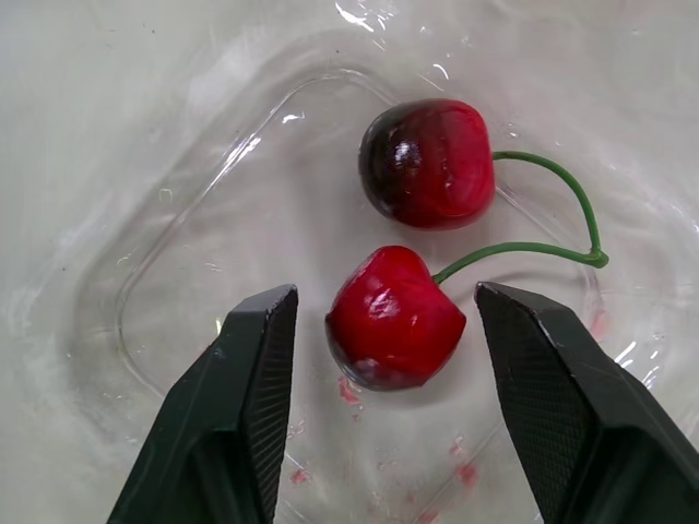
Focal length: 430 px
The range from the camera to pixel column 532, row 51 is 111 mm.
The distance from the camera to pixel column 280, row 195 comes out to 115 mm.
The z-distance from the camera to pixel column 119, row 43 is 118 mm.
In camera coordinates, pixel column 163, row 132 has a depth of 117 mm.
The distance from the camera to pixel column 223, row 212 is 115 mm.
The estimated depth of pixel column 528, row 36 from the camera is 111 mm.
